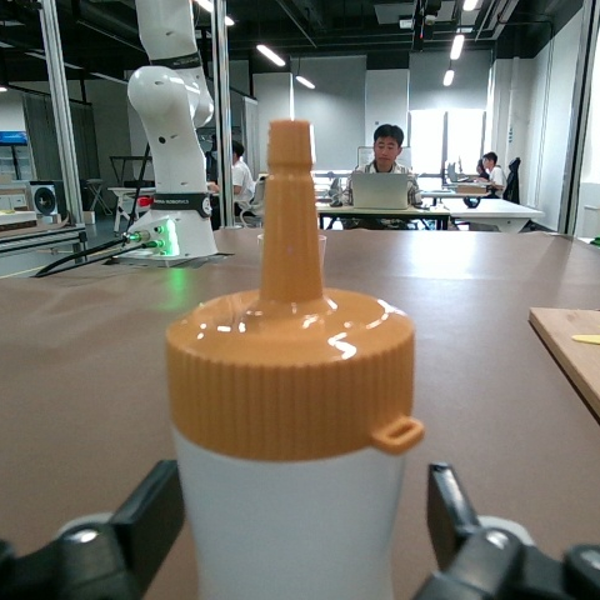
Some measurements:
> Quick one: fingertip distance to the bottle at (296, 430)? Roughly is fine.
I estimate 4 in.
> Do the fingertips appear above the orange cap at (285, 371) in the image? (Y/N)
N.
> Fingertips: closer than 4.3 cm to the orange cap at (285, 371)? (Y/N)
N
